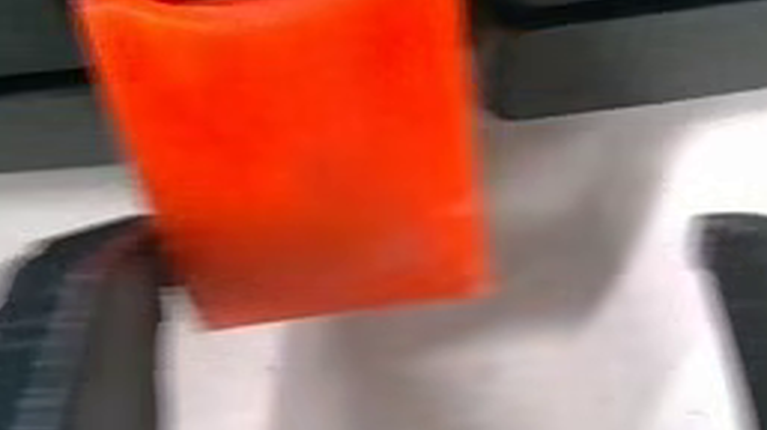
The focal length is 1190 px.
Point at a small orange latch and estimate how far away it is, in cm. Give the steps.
Pixel: (279, 64)
Opposite edges: (121, 134), (471, 89)
Size in pixels = √((471 − 121)² + (134 − 89)²) = 353 px
Real size ≈ 2.7 cm
Distance from the camera = focal length × real size / size in pixels = 1190 × 2.7 / 353 = 9.1 cm
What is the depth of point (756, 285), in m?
0.10
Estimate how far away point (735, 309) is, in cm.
10.4
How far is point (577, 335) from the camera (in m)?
0.13
